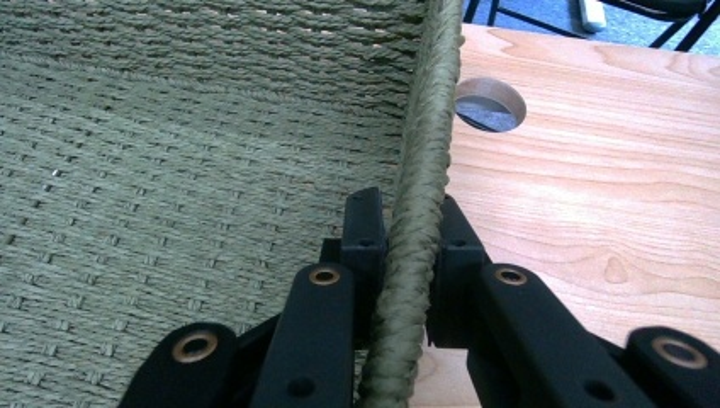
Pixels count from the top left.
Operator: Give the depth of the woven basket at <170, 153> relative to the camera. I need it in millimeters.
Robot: 206
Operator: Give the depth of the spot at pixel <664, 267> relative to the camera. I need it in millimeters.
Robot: 185
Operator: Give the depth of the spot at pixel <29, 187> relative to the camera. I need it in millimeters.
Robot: 193
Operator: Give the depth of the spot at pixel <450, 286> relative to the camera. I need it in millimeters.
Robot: 79
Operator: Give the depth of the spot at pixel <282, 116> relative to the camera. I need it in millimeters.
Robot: 220
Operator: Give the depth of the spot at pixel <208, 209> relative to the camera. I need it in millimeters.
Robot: 190
